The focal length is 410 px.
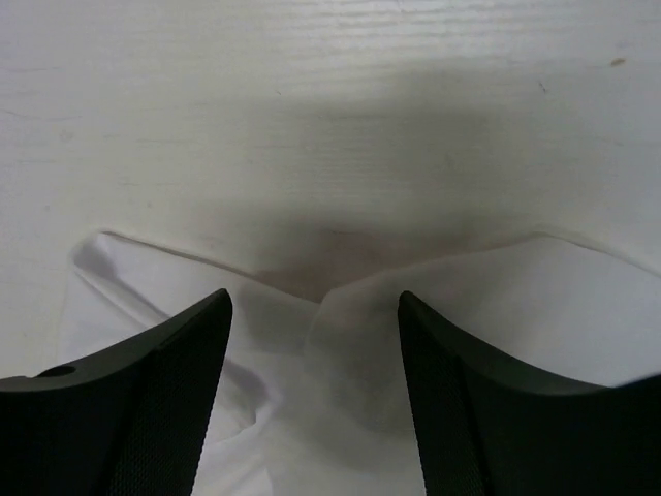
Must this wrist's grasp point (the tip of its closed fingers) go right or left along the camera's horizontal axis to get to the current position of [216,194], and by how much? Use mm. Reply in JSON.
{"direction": "left", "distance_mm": 36}

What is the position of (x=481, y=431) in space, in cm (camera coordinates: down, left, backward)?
(3.1, -2.6, -6.9)

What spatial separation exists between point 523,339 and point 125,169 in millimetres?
163

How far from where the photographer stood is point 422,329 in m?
0.112

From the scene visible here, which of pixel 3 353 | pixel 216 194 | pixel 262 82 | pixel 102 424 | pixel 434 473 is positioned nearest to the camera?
pixel 102 424

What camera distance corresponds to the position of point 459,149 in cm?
12.6

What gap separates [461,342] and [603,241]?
0.235 ft

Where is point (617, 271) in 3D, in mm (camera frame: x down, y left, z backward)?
(6, -95, -133)

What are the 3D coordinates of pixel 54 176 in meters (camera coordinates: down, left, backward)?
(-0.031, 0.110, -0.159)

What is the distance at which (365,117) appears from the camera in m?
0.128

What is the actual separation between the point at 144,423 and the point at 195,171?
9.2 cm

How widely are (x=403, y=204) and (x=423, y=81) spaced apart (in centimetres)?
3.9

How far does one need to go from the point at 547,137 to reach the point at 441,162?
0.103ft

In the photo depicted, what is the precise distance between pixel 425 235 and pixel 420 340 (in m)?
0.041

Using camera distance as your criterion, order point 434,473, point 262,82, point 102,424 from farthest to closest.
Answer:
point 262,82
point 434,473
point 102,424

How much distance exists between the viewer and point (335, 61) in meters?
0.122

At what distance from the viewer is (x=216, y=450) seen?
0.212m

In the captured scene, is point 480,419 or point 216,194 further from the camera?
point 216,194

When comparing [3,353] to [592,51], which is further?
[3,353]

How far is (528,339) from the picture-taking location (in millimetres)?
150

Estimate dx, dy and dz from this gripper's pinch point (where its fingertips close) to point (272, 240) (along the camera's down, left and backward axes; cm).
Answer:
(-2.2, 1.6, -0.3)

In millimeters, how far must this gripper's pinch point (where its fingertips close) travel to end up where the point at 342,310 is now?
16

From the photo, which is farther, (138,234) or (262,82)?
(138,234)

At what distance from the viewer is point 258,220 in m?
0.150

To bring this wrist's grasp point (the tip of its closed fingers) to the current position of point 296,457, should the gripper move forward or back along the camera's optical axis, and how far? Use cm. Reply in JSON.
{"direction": "forward", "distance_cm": 5.3}

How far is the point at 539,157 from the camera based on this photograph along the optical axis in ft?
0.404

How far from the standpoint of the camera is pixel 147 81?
13.6 centimetres
